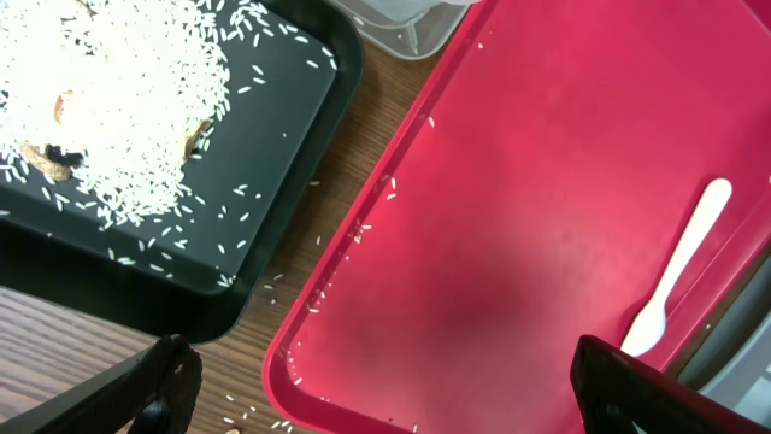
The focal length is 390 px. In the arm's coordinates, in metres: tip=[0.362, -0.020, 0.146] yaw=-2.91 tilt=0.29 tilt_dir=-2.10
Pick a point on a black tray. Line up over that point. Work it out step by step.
Black tray: pixel (277, 181)
Spot straight below the gripper: (334, 210)
Error right in the image ≈ -0.033 m
Error up in the image ≈ 0.020 m
Image right, in the arm's axes = (cos(yaw), sin(yaw)) = (cos(-2.91), sin(-2.91)) = (-0.973, -0.230)
Image up, in the arm's axes = (-sin(yaw), cos(yaw)) = (0.230, -0.973)
Move = error right * image right + error up * image up = -0.033 * (-0.973, -0.230) + 0.020 * (0.230, -0.973) = (0.037, -0.012) m
New position = tip + move = (0.362, -0.020) + (0.037, -0.012) = (0.399, -0.032) m
Distance to move = sqrt(0.037^2 + (-0.012)^2) = 0.039 m
Lined up already (within 0.02 m)? 0.039 >= 0.02, so no
